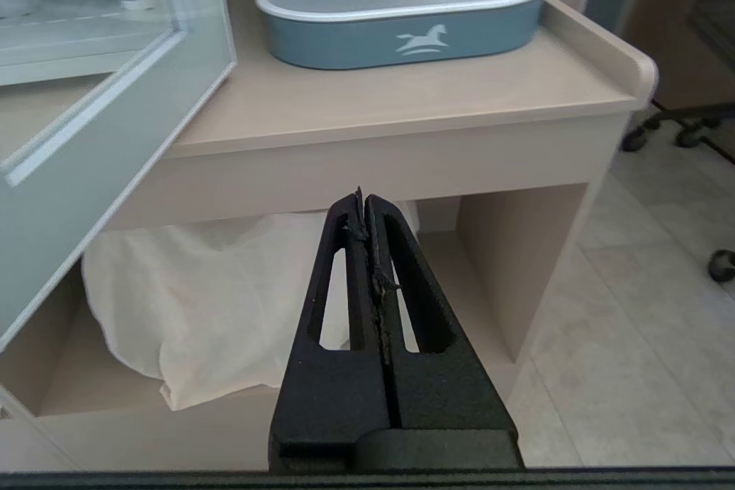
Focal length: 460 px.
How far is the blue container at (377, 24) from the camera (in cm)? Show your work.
Physical size ≈ 31.0 cm
Edge pixels: (266, 24), (539, 24)
Apparent size = 539 - 266 = 273 px
Distance = focal length × physical size / apparent size = 460 × 31.0 / 273 = 52.2 cm
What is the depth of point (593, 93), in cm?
44.5
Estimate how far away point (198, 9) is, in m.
0.425
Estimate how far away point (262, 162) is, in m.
0.448
